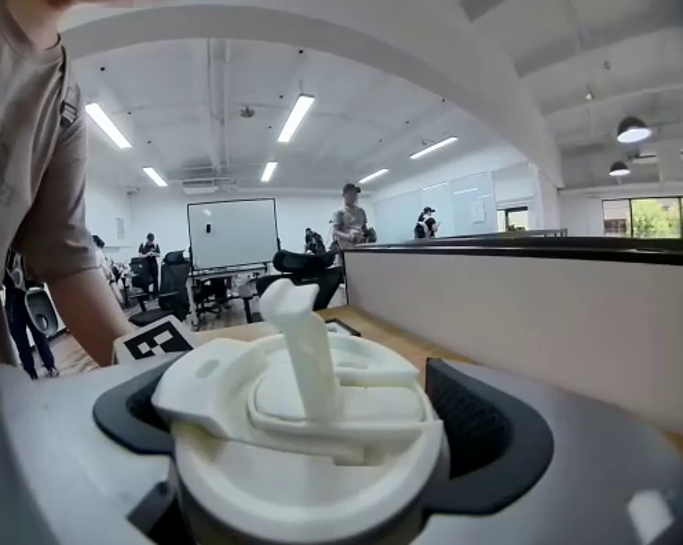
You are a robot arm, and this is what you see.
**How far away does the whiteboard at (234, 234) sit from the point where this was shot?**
2.53 metres

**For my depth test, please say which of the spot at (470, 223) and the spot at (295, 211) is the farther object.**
The spot at (295, 211)

